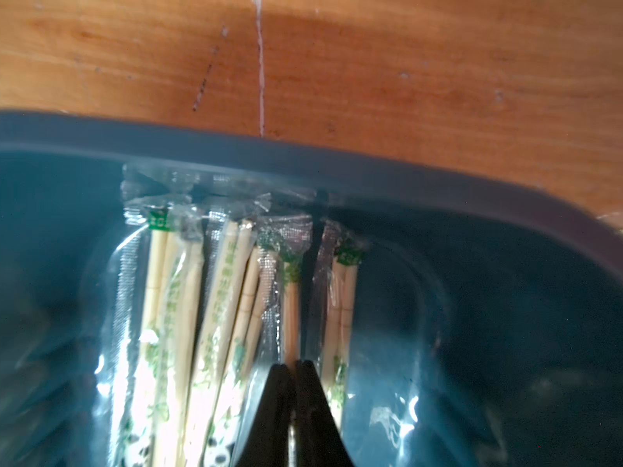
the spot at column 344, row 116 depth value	4.1 inches
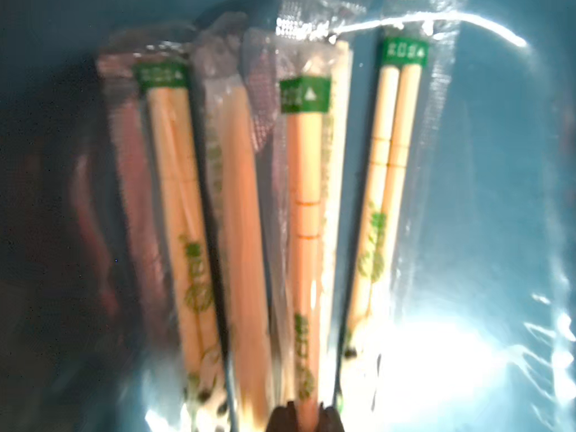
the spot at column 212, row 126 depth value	3.7 inches
